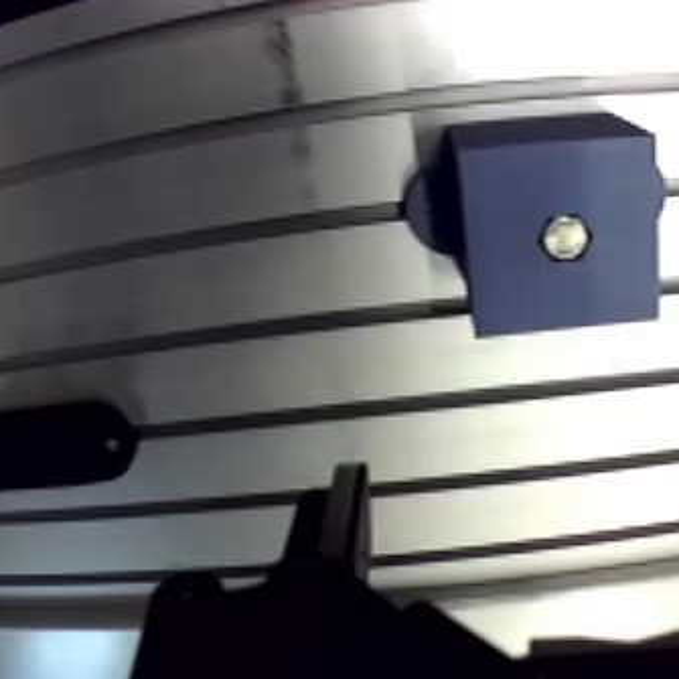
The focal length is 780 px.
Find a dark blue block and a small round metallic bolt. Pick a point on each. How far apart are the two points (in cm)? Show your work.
Dark blue block: pixel (568, 165), depth: about 27.0 cm
Small round metallic bolt: pixel (568, 236), depth: about 28.2 cm
Offset across the image: about 2.4 cm
Depth offset = 28.2 - 27.0 = 1.2 cm
Straight-line distance = sqrt(offset across the image^2 + depth offset^2) = sqrt(2.4^2 + 1.2^2) = 2.7 cm
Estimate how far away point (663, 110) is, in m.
0.325
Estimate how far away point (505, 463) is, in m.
0.413
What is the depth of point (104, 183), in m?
0.337
